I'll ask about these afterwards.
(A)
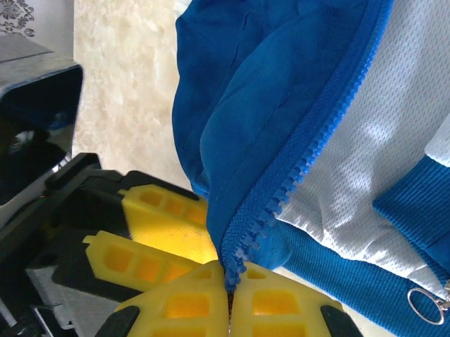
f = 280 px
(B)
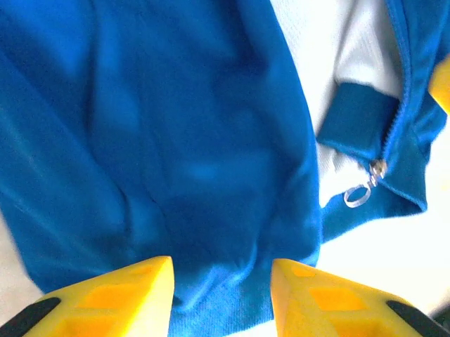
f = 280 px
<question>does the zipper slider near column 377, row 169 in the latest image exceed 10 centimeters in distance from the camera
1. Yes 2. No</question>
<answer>1</answer>
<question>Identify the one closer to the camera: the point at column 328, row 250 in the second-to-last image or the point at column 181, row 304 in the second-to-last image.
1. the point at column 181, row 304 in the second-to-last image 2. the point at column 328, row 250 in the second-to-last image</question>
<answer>1</answer>
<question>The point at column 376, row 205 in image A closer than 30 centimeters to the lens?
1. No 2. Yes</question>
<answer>2</answer>
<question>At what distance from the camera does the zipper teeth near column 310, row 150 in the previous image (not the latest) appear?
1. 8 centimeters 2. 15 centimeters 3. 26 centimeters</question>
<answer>1</answer>
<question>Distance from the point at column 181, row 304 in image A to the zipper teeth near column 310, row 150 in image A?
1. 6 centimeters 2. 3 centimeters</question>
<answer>1</answer>
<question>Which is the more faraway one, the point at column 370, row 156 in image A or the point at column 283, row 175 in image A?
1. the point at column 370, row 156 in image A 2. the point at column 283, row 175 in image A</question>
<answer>1</answer>
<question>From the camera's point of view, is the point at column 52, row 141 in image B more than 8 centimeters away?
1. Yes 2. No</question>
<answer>1</answer>
